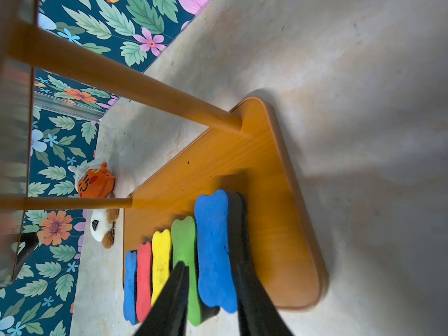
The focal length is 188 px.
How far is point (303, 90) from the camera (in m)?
0.129
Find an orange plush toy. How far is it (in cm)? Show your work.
Pixel: (95, 182)
Opposite edges: (74, 185), (112, 175)
Size in pixels = √((112 - 74)² + (185 - 175)²) = 39 px
Real size ≈ 9.0 cm
Depth = focal length × real size / size in pixels = 188 × 9.0 / 39 = 43.4 cm
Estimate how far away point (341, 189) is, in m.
0.105
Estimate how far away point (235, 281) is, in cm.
11.2
